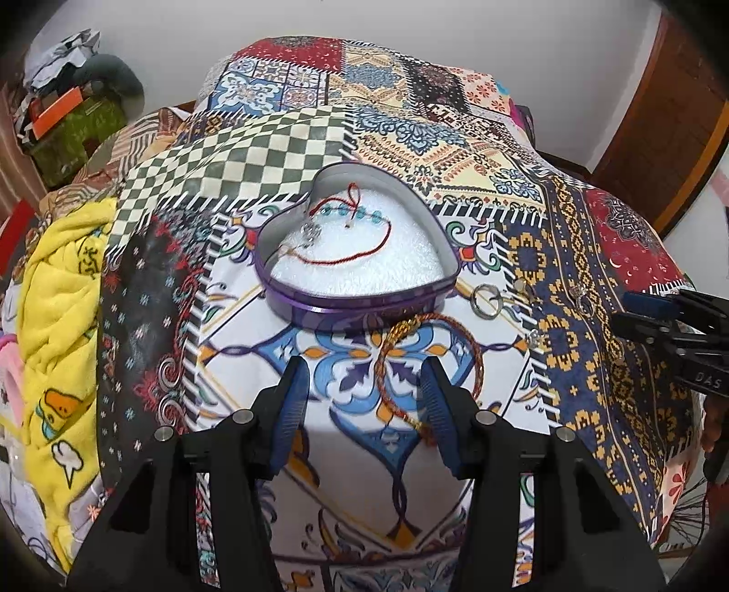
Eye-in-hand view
- distance from the spot at (431, 180) to the spot at (241, 416) (cm): 19
- camera range to the spot at (348, 436) (cm): 11
- nearer to lens (the spot at (431, 180) / the spot at (241, 416)): spot at (241, 416)
- the spot at (474, 317) depth value (cm): 16
- the spot at (537, 125) / the spot at (298, 439) distance (cm): 200
